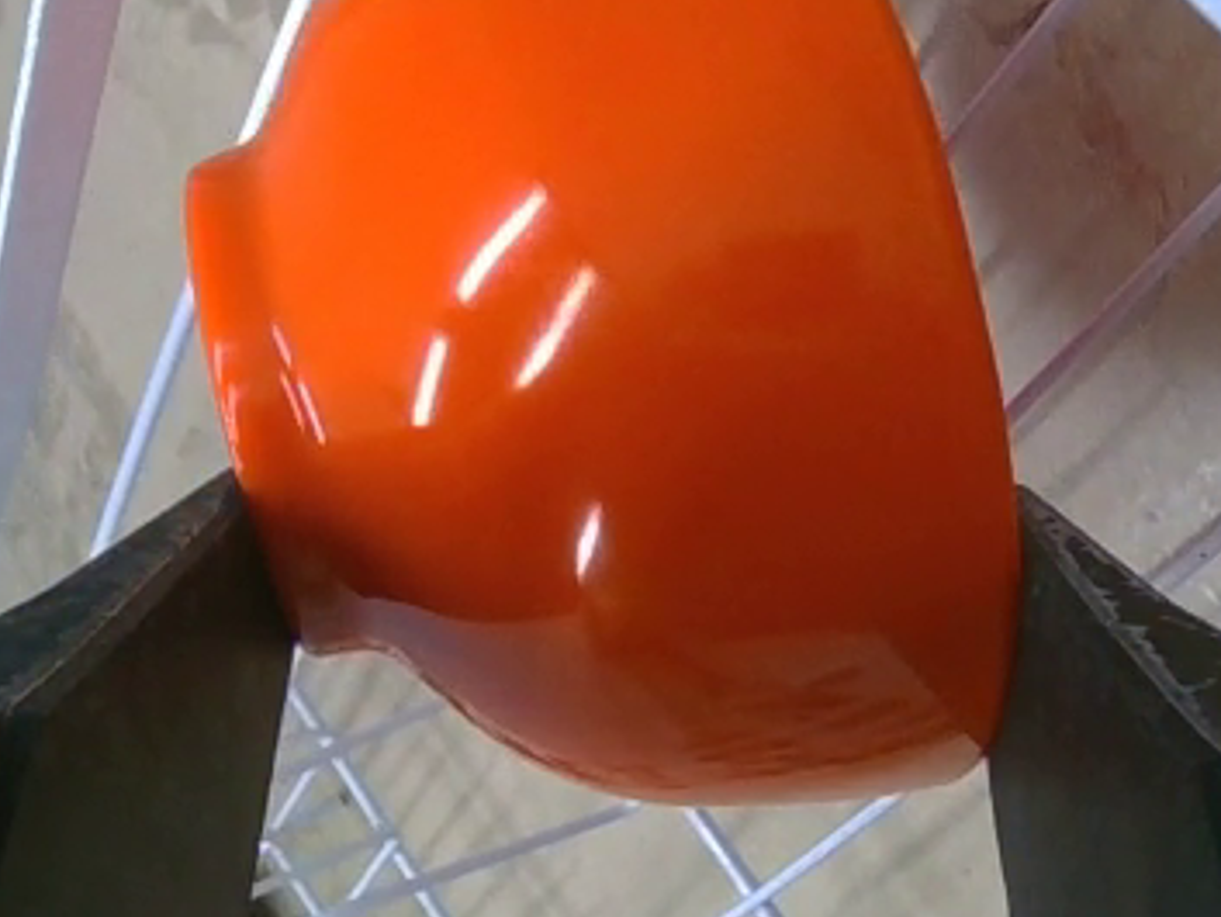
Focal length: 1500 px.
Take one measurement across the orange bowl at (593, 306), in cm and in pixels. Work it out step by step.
Physical size: about 6.3 cm
Edges: (225, 418), (963, 233)
Size in the image = sqrt((963 - 225)^2 + (418 - 233)^2) = 761 px
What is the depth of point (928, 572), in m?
0.12
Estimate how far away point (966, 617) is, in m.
0.12
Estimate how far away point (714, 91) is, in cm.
11.4
